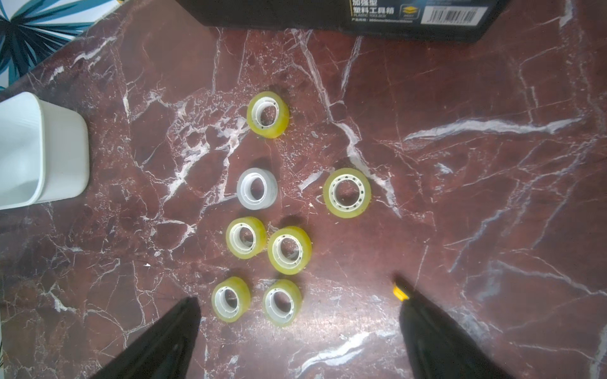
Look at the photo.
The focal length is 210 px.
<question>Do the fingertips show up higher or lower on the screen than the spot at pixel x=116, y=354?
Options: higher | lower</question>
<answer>higher</answer>
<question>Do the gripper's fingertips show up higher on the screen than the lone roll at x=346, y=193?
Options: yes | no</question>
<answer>no</answer>
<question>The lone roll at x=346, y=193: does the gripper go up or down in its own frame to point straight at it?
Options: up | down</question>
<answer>down</answer>
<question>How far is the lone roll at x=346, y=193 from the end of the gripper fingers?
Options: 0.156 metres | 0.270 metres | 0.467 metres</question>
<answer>0.156 metres</answer>
